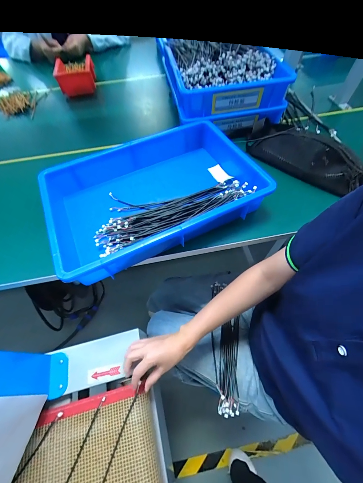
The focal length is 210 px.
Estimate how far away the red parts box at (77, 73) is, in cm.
86.6
